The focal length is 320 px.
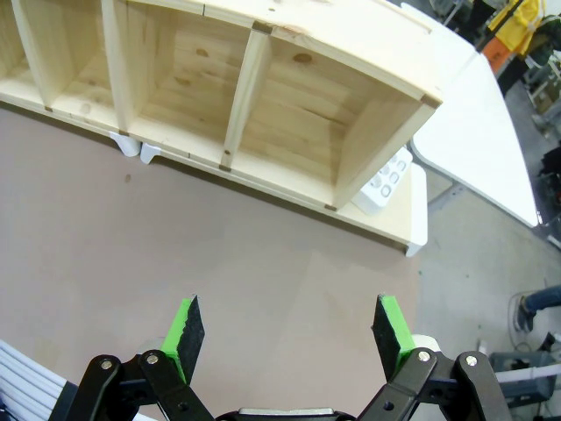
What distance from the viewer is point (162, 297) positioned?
457mm

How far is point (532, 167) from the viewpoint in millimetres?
2631

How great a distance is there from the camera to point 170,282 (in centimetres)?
47.0

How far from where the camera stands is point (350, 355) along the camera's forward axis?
50.0cm

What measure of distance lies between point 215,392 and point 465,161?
902 millimetres

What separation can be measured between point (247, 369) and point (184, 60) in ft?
1.810

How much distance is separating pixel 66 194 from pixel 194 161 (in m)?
0.243

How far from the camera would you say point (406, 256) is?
0.618 m

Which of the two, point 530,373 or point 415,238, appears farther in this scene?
point 530,373

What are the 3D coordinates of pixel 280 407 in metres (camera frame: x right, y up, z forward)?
(-0.001, -0.292, 0.434)

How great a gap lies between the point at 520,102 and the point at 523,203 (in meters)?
3.804

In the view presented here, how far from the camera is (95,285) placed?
0.432m

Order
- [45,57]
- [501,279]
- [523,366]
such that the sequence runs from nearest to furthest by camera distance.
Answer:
[45,57] → [523,366] → [501,279]

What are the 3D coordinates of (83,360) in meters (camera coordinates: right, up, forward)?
(-0.295, -0.212, 0.380)

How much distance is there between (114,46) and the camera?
0.325 meters

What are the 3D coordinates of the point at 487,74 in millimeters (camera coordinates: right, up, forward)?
(1072, 746, 1281)

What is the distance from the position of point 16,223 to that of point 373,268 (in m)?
0.668

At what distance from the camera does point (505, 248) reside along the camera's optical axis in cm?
205.0

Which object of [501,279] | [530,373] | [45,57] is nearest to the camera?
[45,57]

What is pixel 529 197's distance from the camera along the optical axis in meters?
0.925

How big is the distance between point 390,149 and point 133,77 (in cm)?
38.6

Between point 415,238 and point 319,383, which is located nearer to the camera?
point 319,383

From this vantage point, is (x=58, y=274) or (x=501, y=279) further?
(x=501, y=279)
